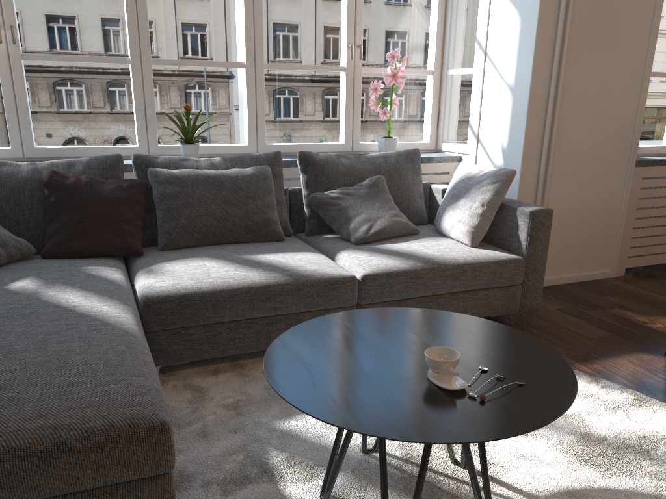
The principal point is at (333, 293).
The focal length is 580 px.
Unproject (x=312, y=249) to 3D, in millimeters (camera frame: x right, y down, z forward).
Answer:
(-106, -222, 2978)

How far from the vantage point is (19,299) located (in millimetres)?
2131

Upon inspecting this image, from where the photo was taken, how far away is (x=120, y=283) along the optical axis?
240 cm

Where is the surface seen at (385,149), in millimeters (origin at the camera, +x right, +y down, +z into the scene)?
(358, -980, 3938)

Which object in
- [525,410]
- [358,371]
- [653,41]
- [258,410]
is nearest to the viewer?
[525,410]

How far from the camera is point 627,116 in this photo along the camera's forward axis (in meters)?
3.71

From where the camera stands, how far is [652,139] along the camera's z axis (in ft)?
140

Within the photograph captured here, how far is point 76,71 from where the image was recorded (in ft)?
170

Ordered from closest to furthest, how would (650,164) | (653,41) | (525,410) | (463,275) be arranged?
(525,410) < (463,275) < (653,41) < (650,164)

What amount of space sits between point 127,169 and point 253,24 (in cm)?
123

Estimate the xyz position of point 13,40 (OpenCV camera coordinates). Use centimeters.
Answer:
(-171, -135, 308)

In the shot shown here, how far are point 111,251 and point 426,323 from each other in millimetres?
1637

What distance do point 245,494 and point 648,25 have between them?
365 cm

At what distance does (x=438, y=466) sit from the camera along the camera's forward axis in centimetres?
190

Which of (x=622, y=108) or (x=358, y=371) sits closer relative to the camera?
(x=358, y=371)

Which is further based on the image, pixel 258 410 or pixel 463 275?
pixel 463 275

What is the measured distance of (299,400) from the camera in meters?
1.37

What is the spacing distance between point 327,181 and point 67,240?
1.43m

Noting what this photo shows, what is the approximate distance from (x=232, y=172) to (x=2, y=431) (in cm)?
200

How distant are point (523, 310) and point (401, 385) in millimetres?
1851

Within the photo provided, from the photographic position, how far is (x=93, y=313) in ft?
6.62

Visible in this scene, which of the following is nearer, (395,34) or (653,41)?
(653,41)

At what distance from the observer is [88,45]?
51.3 metres
